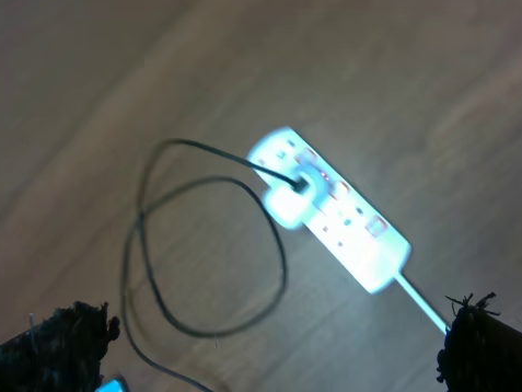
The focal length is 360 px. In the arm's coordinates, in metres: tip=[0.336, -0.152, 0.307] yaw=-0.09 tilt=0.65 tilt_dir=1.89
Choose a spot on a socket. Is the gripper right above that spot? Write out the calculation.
Socket: pixel (341, 217)
Going straight down, the gripper lands at: (363, 268)
Gap right in the picture ≈ -0.021 m
Gap up in the picture ≈ 0.054 m
Picture right, in the arm's axes = (cos(yaw), sin(yaw)) = (cos(-0.09), sin(-0.09)) = (0.996, -0.090)
Picture up, in the arm's axes = (-sin(yaw), cos(yaw)) = (0.090, 0.996)
Move = gap right · picture right + gap up · picture up = -0.021 · (0.996, -0.090) + 0.054 · (0.090, 0.996) = (-0.016, 0.056) m
New position = tip + move = (0.336, -0.152) + (-0.016, 0.056) = (0.320, -0.096) m
Distance to move = √((-0.016)² + 0.056²) = 0.058 m
Lined up (within 0.02 m)? 0.058 ≥ 0.02, so no
